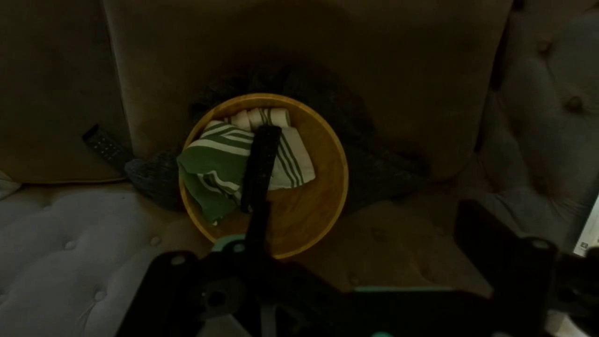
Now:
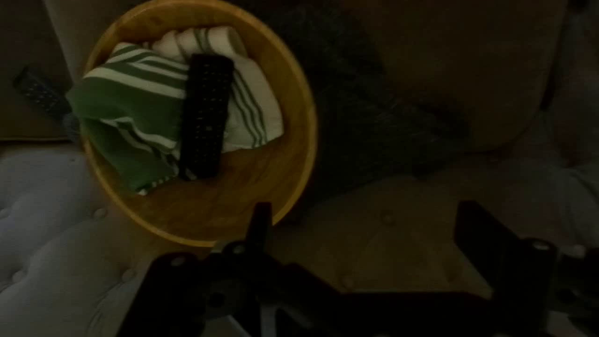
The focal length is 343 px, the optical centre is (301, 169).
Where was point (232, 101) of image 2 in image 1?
[277, 155]
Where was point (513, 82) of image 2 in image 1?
[457, 136]
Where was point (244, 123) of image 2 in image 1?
[284, 170]
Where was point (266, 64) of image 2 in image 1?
[305, 131]
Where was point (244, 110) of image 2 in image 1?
[284, 162]
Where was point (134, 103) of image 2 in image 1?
[220, 161]
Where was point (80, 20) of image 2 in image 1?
[150, 92]
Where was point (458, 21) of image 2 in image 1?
[422, 98]
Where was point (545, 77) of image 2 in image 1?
[477, 133]
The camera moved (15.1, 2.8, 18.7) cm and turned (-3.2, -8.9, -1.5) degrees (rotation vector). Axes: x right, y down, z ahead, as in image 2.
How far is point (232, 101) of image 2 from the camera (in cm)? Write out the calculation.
In image 1: (277, 155)
Lens distortion: small
Without the rotation = (277, 155) rotated by (3.2, 8.9, 1.5) degrees = (331, 136)
Shift in x = 331 - 232 = 99 px
Pixels from centre = 331 - 301 = 30 px
Depth = (focal length · move right - pixels from centre · move ahead) / shift = (343 · 15.1 - 30 · 18.7) / 99 = (5179.3 - 561) / 99 = 4618.3 / 99 = 46.6 cm
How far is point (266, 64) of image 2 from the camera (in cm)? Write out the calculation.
In image 1: (305, 131)
Lens distortion: small
Without the rotation = (305, 131) rotated by (3.2, 8.9, 1.5) degrees = (360, 112)
Shift in x = 360 - 266 = 94 px
Pixels from centre = 360 - 301 = 59 px
Depth = (focal length · move right - pixels from centre · move ahead) / shift = (343 · 15.1 - 59 · 18.7) / 94 = (5179.3 - 1103.3) / 94 = 4076 / 94 = 43.4 cm
